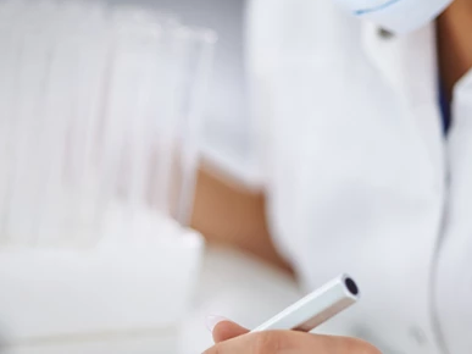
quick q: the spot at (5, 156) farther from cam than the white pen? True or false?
True.
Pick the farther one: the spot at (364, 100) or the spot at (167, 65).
The spot at (167, 65).
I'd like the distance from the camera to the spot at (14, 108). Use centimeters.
76.5 cm.
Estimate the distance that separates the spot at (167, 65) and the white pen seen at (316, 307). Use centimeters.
30.5 cm.
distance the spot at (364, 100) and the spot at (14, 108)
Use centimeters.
24.7 cm.
